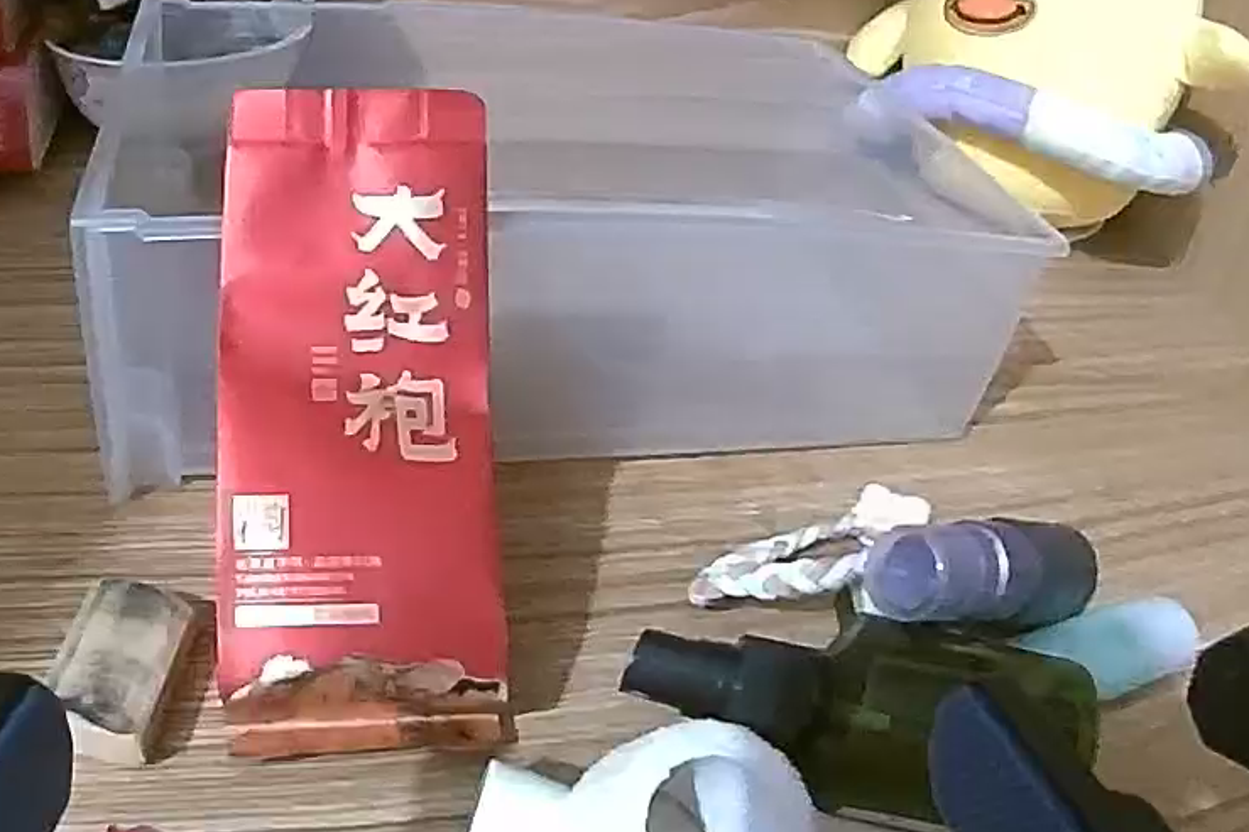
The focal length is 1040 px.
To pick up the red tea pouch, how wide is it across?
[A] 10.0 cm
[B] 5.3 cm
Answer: B
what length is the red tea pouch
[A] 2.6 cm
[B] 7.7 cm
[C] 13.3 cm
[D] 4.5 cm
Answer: C
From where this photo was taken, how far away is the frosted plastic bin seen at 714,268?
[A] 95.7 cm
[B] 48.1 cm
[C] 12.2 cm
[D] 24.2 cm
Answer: D
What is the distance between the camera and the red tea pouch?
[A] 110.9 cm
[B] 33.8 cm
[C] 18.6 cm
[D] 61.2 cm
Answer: C
